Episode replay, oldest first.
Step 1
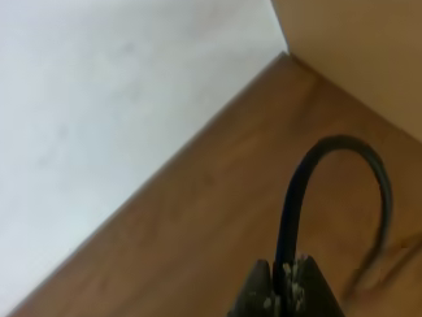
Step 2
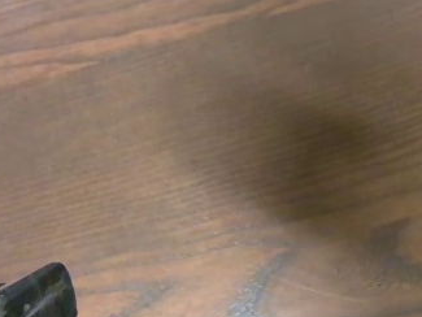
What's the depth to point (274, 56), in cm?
31.9 centimetres.
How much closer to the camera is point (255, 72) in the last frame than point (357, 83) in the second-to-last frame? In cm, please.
11.9 centimetres.
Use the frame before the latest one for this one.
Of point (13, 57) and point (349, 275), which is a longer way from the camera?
Point (349, 275).
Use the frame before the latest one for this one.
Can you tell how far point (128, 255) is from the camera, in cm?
48.8 centimetres.
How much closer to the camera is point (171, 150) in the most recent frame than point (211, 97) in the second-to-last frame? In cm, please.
18.6 centimetres.
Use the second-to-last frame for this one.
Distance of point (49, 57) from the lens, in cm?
35.6 centimetres.
